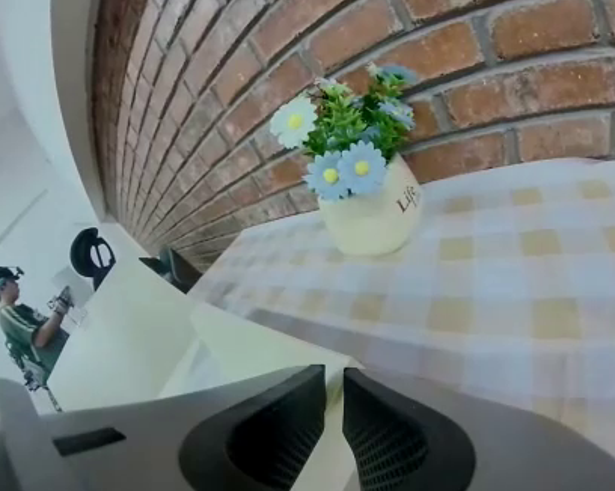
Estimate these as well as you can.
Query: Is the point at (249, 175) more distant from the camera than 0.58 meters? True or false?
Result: false
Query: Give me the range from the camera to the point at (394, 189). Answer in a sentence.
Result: From the look of it, the point at (394, 189) is 0.213 meters from the camera.
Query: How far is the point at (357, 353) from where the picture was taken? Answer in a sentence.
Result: The camera's distance to the point at (357, 353) comes out to 0.176 meters.
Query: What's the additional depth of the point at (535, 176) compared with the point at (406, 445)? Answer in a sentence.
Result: The depth gap between the point at (406, 445) and the farther point at (535, 176) is 0.108 meters.
